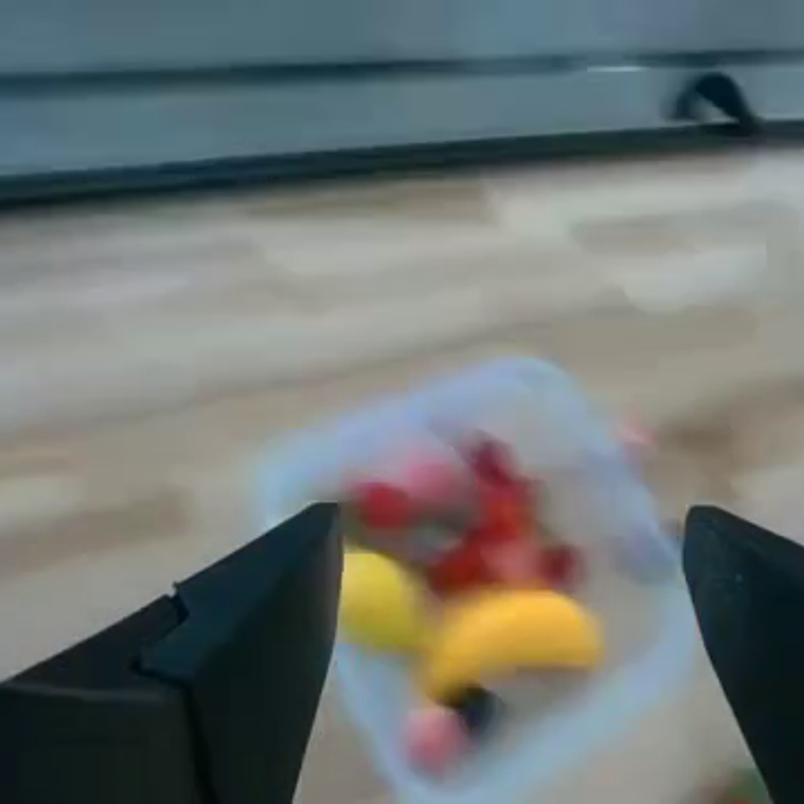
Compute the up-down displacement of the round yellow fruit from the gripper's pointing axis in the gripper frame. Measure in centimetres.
down: 15
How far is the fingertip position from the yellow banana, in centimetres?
28
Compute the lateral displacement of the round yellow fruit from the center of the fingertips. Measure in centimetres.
left: 5
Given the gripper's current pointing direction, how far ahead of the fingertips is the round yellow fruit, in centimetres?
20
